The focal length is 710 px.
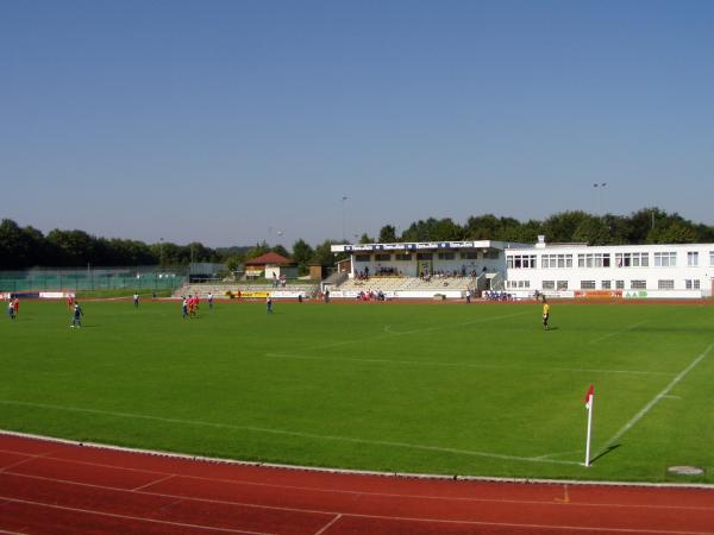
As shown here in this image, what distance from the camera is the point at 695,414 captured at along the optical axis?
1739 cm

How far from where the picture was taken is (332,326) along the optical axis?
148 feet

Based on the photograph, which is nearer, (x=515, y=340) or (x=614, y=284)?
(x=515, y=340)

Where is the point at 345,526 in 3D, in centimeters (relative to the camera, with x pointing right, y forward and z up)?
(-17, 1076, -391)

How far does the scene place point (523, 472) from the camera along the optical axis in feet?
43.0

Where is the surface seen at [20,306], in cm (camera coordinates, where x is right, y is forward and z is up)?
(-3644, 7719, -419)

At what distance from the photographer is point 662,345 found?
31.4m

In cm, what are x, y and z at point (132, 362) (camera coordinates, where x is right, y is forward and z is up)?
(-908, 2883, -383)

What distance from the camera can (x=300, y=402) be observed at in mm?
19844

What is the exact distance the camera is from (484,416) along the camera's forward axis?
17562 mm

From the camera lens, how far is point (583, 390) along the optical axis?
68.4ft

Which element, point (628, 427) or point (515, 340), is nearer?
point (628, 427)

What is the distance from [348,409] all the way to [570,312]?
135 ft

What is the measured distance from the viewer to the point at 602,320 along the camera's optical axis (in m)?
46.6

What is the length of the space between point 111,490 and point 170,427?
4519 millimetres

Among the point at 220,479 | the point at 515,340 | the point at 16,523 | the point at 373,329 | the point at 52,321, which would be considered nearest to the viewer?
the point at 16,523

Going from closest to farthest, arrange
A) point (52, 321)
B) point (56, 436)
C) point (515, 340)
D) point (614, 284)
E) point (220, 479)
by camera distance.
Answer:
point (220, 479) < point (56, 436) < point (515, 340) < point (52, 321) < point (614, 284)

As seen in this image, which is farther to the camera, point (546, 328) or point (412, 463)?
point (546, 328)

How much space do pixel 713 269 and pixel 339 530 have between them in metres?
74.7

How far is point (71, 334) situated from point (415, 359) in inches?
929

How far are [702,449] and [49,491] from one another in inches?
489

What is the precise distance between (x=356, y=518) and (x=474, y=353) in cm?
1942

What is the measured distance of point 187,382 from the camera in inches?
929
